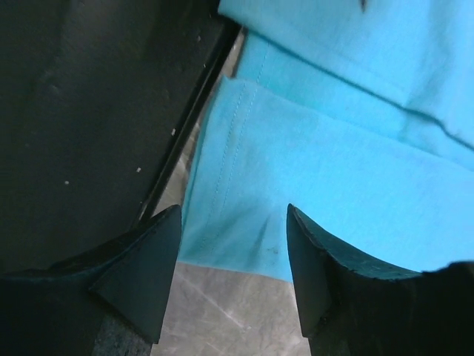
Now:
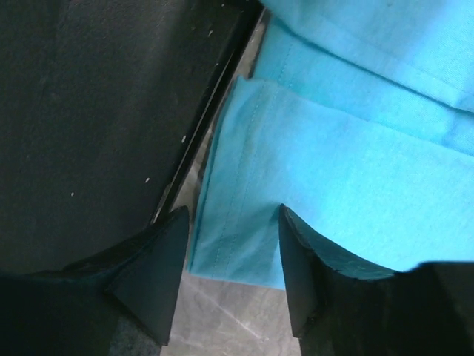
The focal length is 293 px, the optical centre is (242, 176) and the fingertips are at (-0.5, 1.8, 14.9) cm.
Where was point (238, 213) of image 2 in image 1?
[223, 201]
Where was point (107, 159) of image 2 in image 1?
[101, 149]
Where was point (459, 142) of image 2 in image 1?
[411, 138]
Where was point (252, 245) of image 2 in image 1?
[235, 231]
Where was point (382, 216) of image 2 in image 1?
[351, 205]
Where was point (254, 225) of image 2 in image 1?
[237, 212]
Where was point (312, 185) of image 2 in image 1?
[288, 175]
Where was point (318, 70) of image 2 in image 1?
[290, 72]
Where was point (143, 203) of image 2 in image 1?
[134, 192]
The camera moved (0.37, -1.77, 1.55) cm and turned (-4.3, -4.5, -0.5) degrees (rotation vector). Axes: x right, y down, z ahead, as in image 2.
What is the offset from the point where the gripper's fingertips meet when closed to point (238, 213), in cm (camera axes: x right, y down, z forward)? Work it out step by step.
Match in image 1: (223, 201)
Lens distortion: small
With the camera's turn undone = (223, 201) rotated by (4.3, 4.5, 0.5) degrees = (246, 179)
Shift in y = 179 - 213 = -34 px
Pixels from centre = 179 - 176 = 3 px
Depth = (focal length · move down - pixels from centre · move ahead) / shift = (293 · (-1.77) - 3 · 1.55) / (-34) = (-518.61 - 4.65) / (-34) = -523.26 / (-34) = 15.4 cm
Right of the camera = (x - centre x) · depth / focal length = (238 - 242) · 15.4 / 293 = -0.2 cm
Down from the camera = (y - centre y) · depth / focal length = (213 - 176) · 15.4 / 293 = 1.9 cm
From the fingertips = (right, down, depth) - fingertips = (-0.2, 1.9, 15.4) - (-0.5, 1.8, 14.9) = (0.3, 0.1, 0.5) cm
If I closed now, would that point be between the fingertips? yes
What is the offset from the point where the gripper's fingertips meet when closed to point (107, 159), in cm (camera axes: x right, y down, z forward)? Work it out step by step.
Match in image 1: (101, 149)
Lens distortion: small
With the camera's turn undone = (101, 149) rotated by (4.3, 4.5, 0.5) degrees = (127, 127)
Shift in y = 127 - 159 = -32 px
Pixels from centre = 127 - 176 = -49 px
Depth = (focal length · move down - pixels from centre · move ahead) / shift = (293 · (-1.77) - (-49) · 1.55) / (-32) = (-518.61 - (-75.95)) / (-32) = -442.66 / (-32) = 13.8 cm
Right of the camera = (x - centre x) · depth / focal length = (107 - 242) · 13.8 / 293 = -6.4 cm
Down from the camera = (y - centre y) · depth / focal length = (159 - 176) · 13.8 / 293 = -0.8 cm
From the fingertips = (right, down, depth) - fingertips = (-6.4, -0.8, 13.8) - (-0.5, 1.8, 14.9) = (-5.9, -2.6, -1.1) cm
If I closed now, would that point be between the fingertips? no
